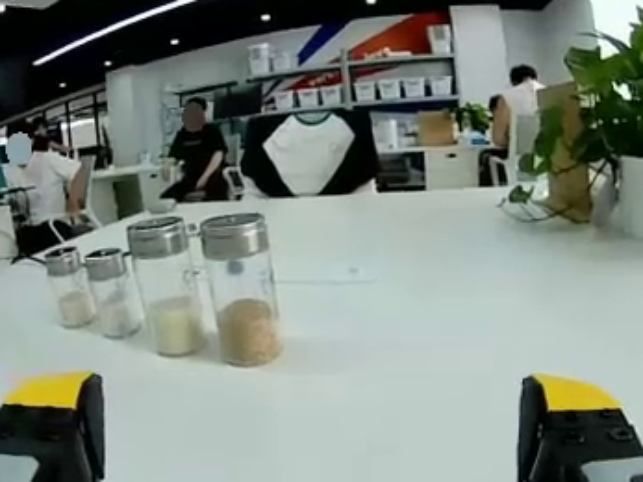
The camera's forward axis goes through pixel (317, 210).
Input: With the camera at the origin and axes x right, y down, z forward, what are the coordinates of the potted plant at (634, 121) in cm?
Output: (49.0, -12.5, 43.1)
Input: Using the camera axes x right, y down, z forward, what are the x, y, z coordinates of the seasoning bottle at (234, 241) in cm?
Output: (-5.7, 2.8, 28.7)
